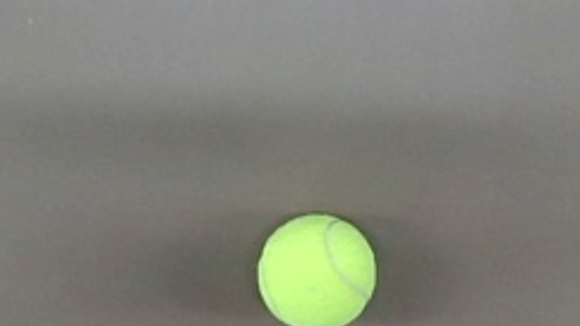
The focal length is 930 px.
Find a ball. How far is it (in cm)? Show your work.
Location: (315, 262)
Edges: (257, 273), (375, 273)
Size in pixels = 375 - 257 = 118 px
Actual size ≈ 6.1 cm
Depth = focal length · actual size / size in pixels = 930 · 6.1 / 118 = 48.1 cm
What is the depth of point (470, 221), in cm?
54.1
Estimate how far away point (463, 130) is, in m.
0.53
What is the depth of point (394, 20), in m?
0.52
